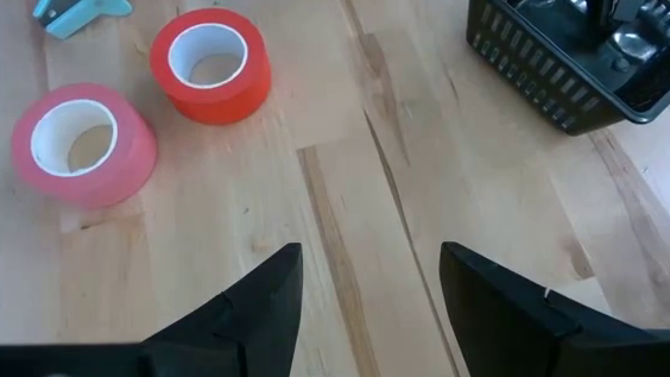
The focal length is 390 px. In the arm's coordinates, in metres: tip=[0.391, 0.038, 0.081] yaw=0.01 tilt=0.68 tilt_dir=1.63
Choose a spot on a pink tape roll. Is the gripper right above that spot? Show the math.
Pink tape roll: pixel (80, 106)
Going straight down, the gripper lands at: (372, 293)
Error right in the picture ≈ -0.151 m
Error up in the picture ≈ 0.093 m
Picture right, in the arm's axes = (cos(yaw), sin(yaw)) = (cos(0.01), sin(0.01)) = (1.000, 0.010)
Picture up, in the arm's axes = (-sin(yaw), cos(yaw)) = (-0.010, 1.000)
Move = error right × picture right + error up × picture up = -0.151 × (1.000, 0.010) + 0.093 × (-0.010, 1.000) = (-0.152, 0.091) m
Target = tip + move = (0.391, 0.038) + (-0.152, 0.091) = (0.239, 0.129) m
Length of the move = √((-0.152)² + 0.091²) = 0.177 m
Lined up (within 0.02 m)? 0.177 ≥ 0.02, so no
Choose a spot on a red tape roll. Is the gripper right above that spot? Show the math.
Red tape roll: pixel (209, 32)
Going straight down, the gripper lands at: (372, 293)
Error right in the picture ≈ -0.089 m
Error up in the picture ≈ 0.140 m
Picture right, in the arm's axes = (cos(yaw), sin(yaw)) = (cos(0.01), sin(0.01)) = (1.000, 0.010)
Picture up, in the arm's axes = (-sin(yaw), cos(yaw)) = (-0.010, 1.000)
Move = error right × picture right + error up × picture up = -0.089 × (1.000, 0.010) + 0.140 × (-0.010, 1.000) = (-0.090, 0.139) m
Target = tip + move = (0.391, 0.038) + (-0.090, 0.139) = (0.301, 0.177) m
Length of the move = √((-0.090)² + 0.139²) = 0.166 m
Lined up (within 0.02 m)? 0.166 ≥ 0.02, so no
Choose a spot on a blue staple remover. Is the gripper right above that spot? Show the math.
Blue staple remover: pixel (73, 4)
Going straight down, the gripper lands at: (372, 293)
Error right in the picture ≈ -0.174 m
Error up in the picture ≈ 0.165 m
Picture right, in the arm's axes = (cos(yaw), sin(yaw)) = (cos(0.01), sin(0.01)) = (1.000, 0.010)
Picture up, in the arm's axes = (-sin(yaw), cos(yaw)) = (-0.010, 1.000)
Move = error right × picture right + error up × picture up = -0.174 × (1.000, 0.010) + 0.165 × (-0.010, 1.000) = (-0.176, 0.163) m
Target = tip + move = (0.391, 0.038) + (-0.176, 0.163) = (0.215, 0.201) m
Length of the move = √((-0.176)² + 0.163²) = 0.240 m
Lined up (within 0.02 m)? 0.240 ≥ 0.02, so no
